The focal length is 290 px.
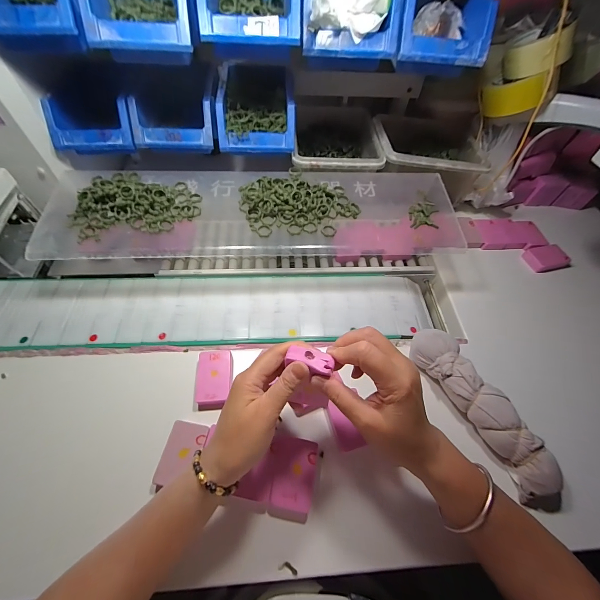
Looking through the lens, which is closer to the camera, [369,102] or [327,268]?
[327,268]

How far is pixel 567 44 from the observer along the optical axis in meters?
0.41

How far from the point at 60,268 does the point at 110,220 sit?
0.18 metres

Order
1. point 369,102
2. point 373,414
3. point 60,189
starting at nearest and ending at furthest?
point 373,414 < point 60,189 < point 369,102

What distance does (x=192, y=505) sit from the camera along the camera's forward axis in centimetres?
23.5

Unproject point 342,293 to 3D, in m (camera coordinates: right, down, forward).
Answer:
(0.071, -0.010, 0.477)

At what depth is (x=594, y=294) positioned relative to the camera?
59.9 cm

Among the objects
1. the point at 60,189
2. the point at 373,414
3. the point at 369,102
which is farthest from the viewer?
the point at 369,102

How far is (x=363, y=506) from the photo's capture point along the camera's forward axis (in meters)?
0.34

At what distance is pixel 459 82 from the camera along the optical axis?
0.52m

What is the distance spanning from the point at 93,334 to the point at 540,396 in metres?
1.01

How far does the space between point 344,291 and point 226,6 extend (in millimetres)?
432

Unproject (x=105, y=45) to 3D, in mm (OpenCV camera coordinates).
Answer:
(-236, -308, 348)

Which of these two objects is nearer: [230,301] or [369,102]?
[230,301]

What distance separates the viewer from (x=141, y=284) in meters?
0.46

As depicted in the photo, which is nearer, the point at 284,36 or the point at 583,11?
the point at 284,36

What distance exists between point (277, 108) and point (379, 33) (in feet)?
0.58

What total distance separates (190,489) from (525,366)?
0.87m

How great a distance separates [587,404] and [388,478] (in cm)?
62.5

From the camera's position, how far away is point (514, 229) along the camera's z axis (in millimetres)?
573

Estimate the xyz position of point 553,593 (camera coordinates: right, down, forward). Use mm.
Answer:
(211, 243, 238)

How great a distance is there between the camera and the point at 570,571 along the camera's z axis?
24.9cm

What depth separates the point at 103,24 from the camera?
0.34 metres
